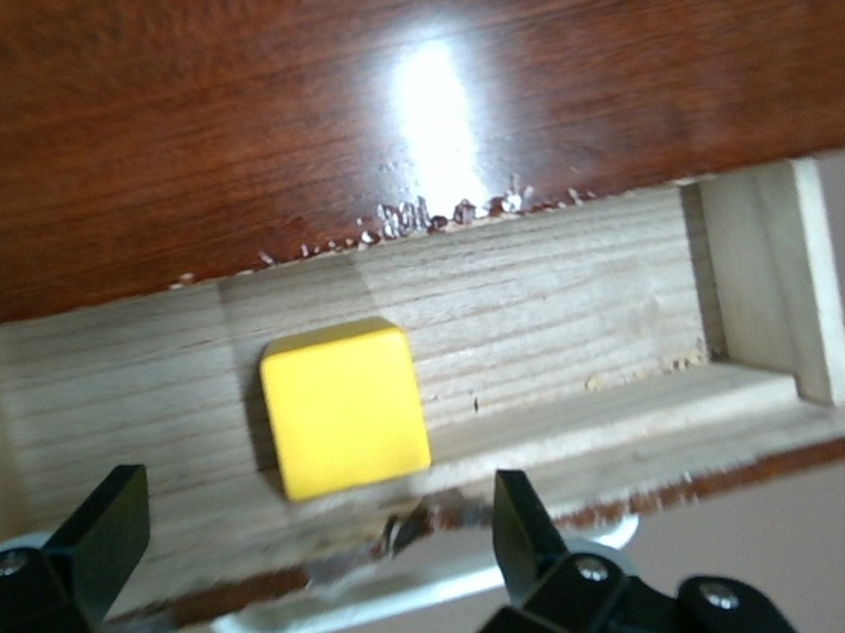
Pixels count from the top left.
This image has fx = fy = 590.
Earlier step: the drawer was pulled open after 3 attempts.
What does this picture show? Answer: A yellow block sits inside an open wooden drawer, with two black gripper fingers at the bottom of the view.
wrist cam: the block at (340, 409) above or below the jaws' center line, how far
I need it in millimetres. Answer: up 10 millimetres
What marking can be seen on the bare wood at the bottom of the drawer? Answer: It has streaky wood grain lines running along it.
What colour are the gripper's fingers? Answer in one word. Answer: Black
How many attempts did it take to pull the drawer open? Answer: It took 3 attempts.
